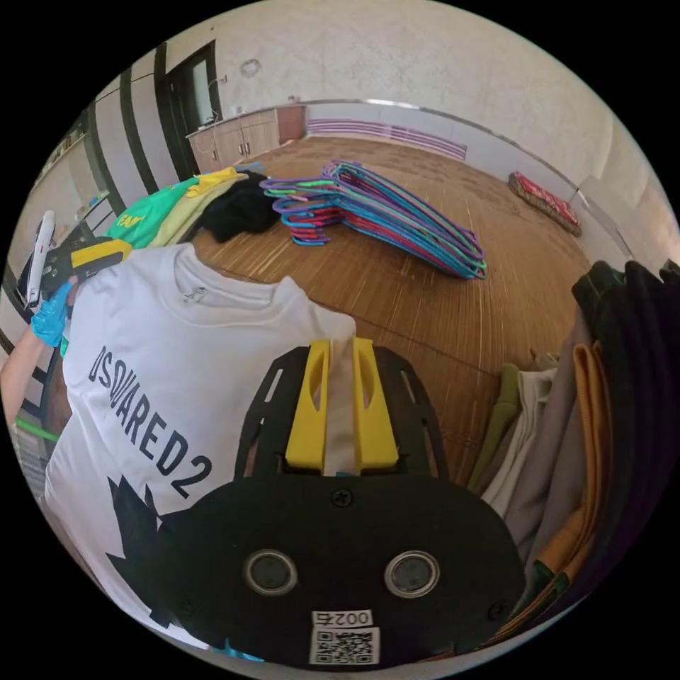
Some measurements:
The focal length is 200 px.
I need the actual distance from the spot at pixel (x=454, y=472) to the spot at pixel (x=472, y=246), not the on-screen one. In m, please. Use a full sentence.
The straight-line distance between the spot at pixel (x=454, y=472) and the spot at pixel (x=472, y=246) is 0.333 m.
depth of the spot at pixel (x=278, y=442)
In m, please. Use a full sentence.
The spot at pixel (x=278, y=442) sits 0.063 m from the camera.
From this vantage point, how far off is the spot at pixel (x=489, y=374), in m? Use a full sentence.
The spot at pixel (x=489, y=374) sits 0.262 m from the camera.
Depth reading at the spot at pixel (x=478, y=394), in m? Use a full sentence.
The distance between the lens and the spot at pixel (x=478, y=394) is 0.247 m.
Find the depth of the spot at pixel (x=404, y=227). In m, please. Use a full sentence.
The distance from the camera to the spot at pixel (x=404, y=227) is 0.291 m.
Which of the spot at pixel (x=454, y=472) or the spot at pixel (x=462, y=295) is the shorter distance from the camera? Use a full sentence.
Looking at the spot at pixel (x=454, y=472) and the spot at pixel (x=462, y=295), what sits nearer the lens is the spot at pixel (x=454, y=472).
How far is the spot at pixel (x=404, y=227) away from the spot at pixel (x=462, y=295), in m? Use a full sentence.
The direct distance between the spot at pixel (x=404, y=227) and the spot at pixel (x=462, y=295) works out to 0.172 m.
